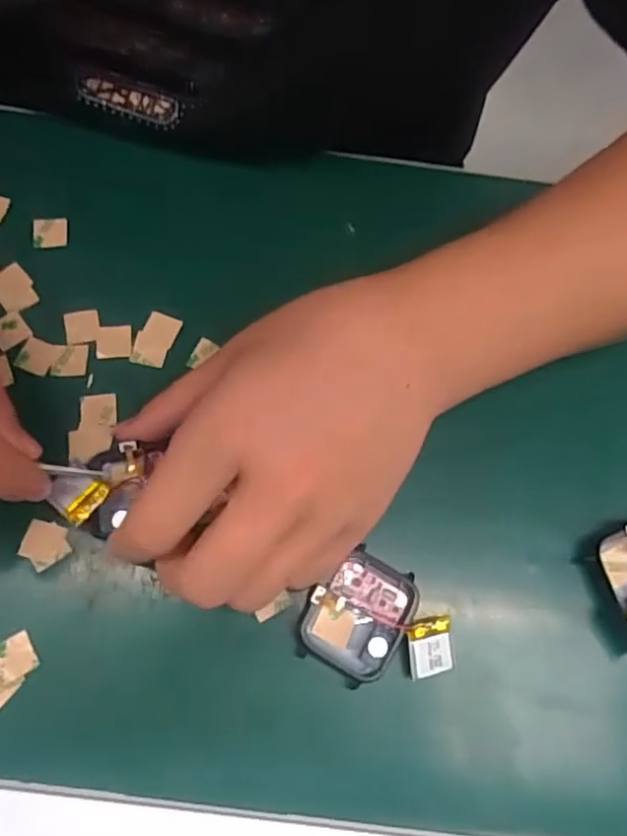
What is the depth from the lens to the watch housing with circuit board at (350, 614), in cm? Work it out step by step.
Opposite edges: (385, 563), (327, 665)
Real span parallel to the image plane ≈ 4.6 cm
Span in the image = √((385 − 327)² + (665 − 563)²) = 117 px
Focal length ≈ 620 px
Depth = focal length × real span ÷ span in the image = 620 × 4.6 ÷ 117 = 24.4 cm
